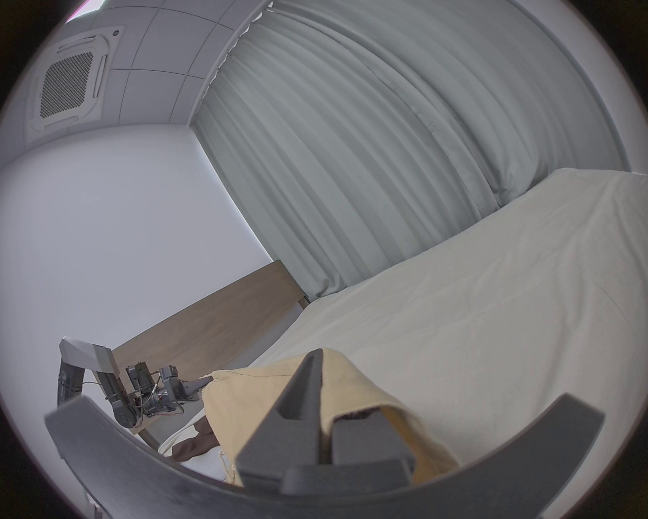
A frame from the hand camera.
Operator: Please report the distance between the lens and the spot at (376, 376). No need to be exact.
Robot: 14 inches
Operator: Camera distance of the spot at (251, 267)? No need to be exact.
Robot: 54 inches
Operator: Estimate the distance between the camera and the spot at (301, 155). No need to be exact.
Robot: 43 inches
